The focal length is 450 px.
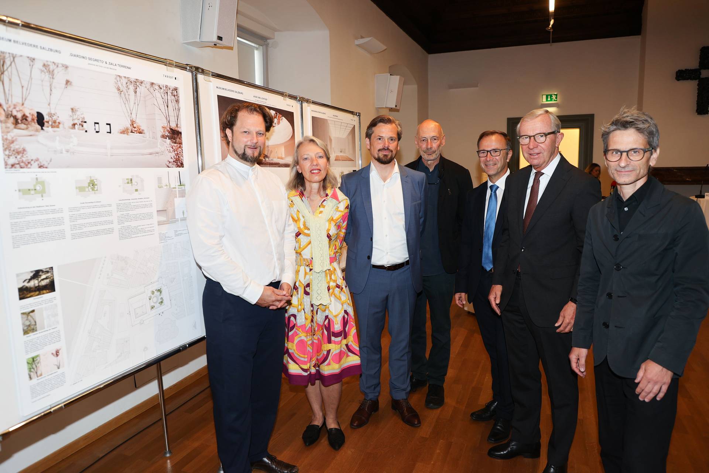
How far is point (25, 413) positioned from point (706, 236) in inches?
102

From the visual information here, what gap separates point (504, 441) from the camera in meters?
2.80

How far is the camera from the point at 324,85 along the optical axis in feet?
16.9

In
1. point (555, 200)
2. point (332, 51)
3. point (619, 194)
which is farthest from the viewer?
point (332, 51)

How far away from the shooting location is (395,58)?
7.21 m

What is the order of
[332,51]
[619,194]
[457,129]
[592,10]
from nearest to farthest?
[619,194] → [332,51] → [592,10] → [457,129]

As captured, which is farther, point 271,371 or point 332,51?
point 332,51

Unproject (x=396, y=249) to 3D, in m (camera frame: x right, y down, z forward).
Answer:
(0.27, 0.08, 2.91)

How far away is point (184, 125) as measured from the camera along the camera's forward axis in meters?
2.47

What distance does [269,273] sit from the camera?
7.53 feet

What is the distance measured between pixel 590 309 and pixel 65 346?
7.24 feet

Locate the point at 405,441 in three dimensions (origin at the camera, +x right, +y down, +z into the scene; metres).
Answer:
(0.31, 1.26, 2.80)

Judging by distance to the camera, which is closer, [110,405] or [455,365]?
[110,405]

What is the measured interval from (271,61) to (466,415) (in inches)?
171

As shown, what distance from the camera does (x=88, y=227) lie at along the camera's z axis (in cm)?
192

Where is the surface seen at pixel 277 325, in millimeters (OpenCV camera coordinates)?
(-410, 476, 2430)

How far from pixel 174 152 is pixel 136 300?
79cm

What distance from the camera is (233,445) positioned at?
7.39 feet

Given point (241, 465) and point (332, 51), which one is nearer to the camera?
point (241, 465)

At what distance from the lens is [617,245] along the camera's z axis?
5.82 ft

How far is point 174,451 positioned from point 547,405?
99.7 inches

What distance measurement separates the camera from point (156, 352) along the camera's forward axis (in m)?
2.31

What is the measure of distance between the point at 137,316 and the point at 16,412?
1.93 ft
